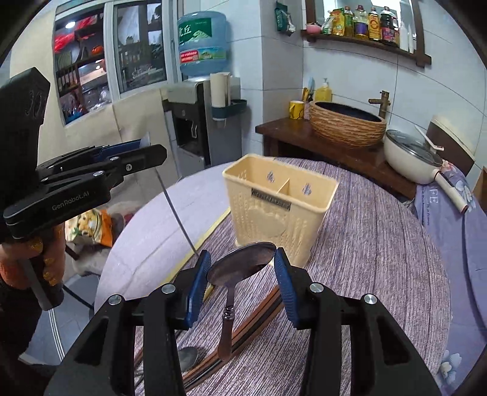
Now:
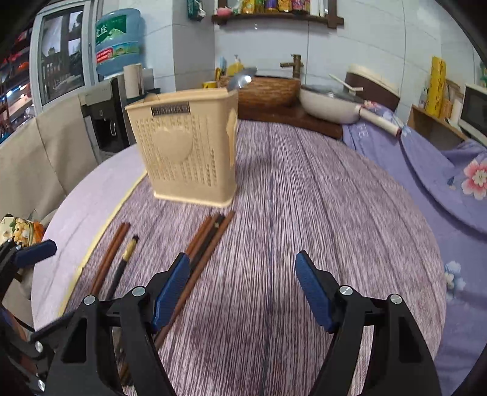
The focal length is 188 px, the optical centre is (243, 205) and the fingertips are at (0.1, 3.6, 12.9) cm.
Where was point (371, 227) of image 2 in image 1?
[401, 319]
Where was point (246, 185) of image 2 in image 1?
[317, 256]
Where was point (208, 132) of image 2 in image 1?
[301, 231]
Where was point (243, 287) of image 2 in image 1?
[288, 348]
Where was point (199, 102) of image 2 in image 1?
[300, 208]
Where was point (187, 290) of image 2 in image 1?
[248, 341]
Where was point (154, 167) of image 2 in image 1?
[241, 226]
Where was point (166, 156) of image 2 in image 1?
[256, 226]
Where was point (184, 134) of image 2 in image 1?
[279, 223]
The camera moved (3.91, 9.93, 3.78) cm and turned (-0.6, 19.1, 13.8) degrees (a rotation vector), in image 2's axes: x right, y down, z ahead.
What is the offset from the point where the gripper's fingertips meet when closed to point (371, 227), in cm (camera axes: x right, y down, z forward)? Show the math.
Same point in image 1: (401, 319)
Lens distortion: too large to triangulate
Depth ≈ 23.4 cm
Right of the camera ≈ 19.4 cm
Down from the camera ≈ 3.3 cm
Offset = (right, down, depth) - fingertips = (19.4, 3.3, 23.4) - (0.1, 3.6, 12.9) = (19.3, -0.3, 10.5) cm
Is that point where the fingertips would close? no
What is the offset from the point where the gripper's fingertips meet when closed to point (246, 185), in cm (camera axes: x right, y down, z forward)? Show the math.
Same point in image 1: (317, 256)
Lens distortion: small
Corrected for the turn = (317, 256) rotated by (0.6, -19.1, -13.8) degrees = (260, 240)
Shift in y = 240 - 185 = 55 px
Pixels from centre = 240 - 205 = 35 px
Depth = (focal length × move down - pixels from centre × move ahead) / shift = (188 × 9.93 - 35 × 3.78) / 55 = (1866.84 - 132.3) / 55 = 1734.54 / 55 = 31.5 cm
Right of the camera = (x - centre x) × depth / focal length = (246 - 243) × 31.5 / 188 = 0.5 cm
Down from the camera = (y - centre y) × depth / focal length = (185 - 205) × 31.5 / 188 = -3.4 cm
Offset = (right, down, depth) - fingertips = (0.5, -3.4, 31.5) - (0.1, 3.6, 12.9) = (0.4, -7.0, 18.6) cm
Is that point where the fingertips would close? no
